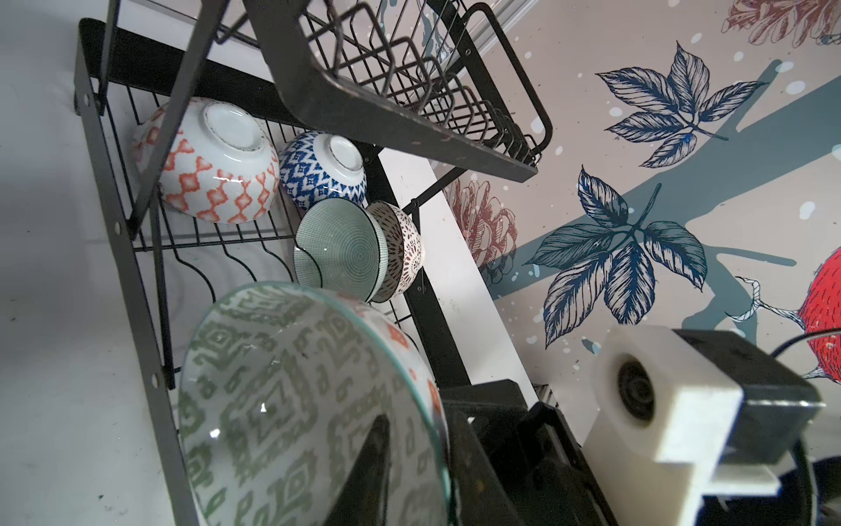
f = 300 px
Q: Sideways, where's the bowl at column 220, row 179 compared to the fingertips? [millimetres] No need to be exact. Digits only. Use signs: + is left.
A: +164
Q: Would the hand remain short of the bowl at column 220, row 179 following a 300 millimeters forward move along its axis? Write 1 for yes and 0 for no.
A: 0
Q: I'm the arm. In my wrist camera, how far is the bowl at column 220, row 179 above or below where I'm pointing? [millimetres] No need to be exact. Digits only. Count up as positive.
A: +31
